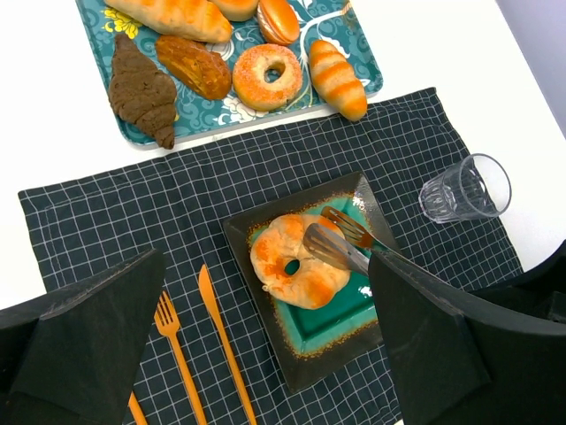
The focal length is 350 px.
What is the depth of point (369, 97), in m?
0.514
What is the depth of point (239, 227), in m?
0.396
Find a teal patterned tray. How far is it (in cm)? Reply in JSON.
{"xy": [323, 21], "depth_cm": 51.8}
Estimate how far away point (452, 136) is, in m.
0.544
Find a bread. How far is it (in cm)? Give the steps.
Pixel: (337, 84)
Edges: (309, 54), (366, 110)
Size in pixels = √((366 - 309)² + (110 - 54)²) = 80 px
Real size ≈ 11.2 cm
Distance = focal length × real size / size in pixels = 350 × 11.2 / 80 = 49.0 cm
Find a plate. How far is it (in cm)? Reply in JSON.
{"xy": [313, 341], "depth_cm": 39.9}
